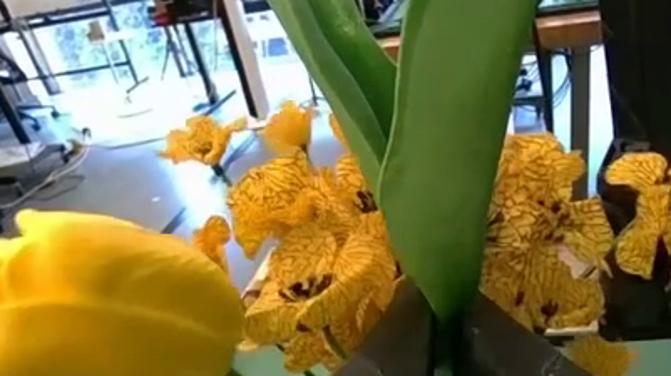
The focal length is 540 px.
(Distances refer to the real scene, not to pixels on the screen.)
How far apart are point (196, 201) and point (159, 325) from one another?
2877mm

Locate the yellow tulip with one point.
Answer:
(71, 311)

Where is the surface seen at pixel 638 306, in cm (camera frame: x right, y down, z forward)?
(24.2, 9.5, 40.6)

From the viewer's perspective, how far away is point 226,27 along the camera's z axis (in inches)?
134.63

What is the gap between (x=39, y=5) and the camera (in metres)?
3.93

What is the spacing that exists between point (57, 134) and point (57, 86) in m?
0.40

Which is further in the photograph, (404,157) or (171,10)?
(171,10)

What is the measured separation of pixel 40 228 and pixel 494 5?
2.86 inches

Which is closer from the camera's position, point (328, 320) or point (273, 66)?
point (328, 320)

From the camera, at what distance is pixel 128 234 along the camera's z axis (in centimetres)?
8.5

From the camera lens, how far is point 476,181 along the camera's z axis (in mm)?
87

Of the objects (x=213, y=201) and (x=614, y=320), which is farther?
(x=213, y=201)

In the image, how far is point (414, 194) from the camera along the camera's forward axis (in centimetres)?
8.9

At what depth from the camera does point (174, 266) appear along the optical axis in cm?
8.6

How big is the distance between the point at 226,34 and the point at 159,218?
50.88 inches

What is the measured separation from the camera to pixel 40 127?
4121mm

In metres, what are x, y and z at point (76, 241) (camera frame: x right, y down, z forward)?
(-0.036, 0.008, 0.080)

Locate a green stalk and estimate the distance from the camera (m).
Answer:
(474, 131), 0.084 m

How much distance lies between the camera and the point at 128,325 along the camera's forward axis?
0.260 ft
